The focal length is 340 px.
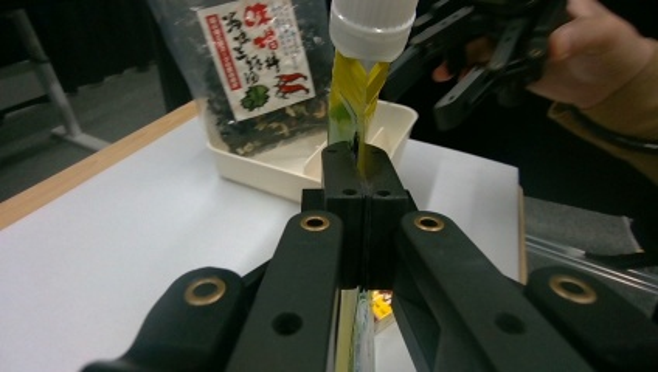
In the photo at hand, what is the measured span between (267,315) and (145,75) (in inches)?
107.28

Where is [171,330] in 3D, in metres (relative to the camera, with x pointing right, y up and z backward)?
(-0.024, -0.022, -0.051)

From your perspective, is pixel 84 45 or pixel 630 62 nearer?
pixel 630 62

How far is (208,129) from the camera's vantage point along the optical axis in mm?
399

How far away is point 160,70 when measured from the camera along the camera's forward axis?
1391 mm

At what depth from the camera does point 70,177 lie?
0.438 m

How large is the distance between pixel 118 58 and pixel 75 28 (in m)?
0.291

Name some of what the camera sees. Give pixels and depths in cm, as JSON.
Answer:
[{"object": "white screw cap", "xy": [370, 25], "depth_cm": 9.6}]

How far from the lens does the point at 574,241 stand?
1389mm

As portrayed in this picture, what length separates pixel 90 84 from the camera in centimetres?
208.3

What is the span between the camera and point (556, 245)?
1.361 meters

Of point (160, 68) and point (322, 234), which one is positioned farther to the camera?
point (160, 68)

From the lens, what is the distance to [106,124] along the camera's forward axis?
5.789 ft

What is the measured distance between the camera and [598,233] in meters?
1.430

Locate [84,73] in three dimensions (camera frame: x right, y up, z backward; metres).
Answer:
(-1.489, 0.689, -2.035)

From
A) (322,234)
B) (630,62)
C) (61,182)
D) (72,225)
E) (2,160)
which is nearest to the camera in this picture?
(322,234)

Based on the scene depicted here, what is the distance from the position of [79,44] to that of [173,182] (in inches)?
85.00

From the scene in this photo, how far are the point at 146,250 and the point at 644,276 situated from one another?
1632mm
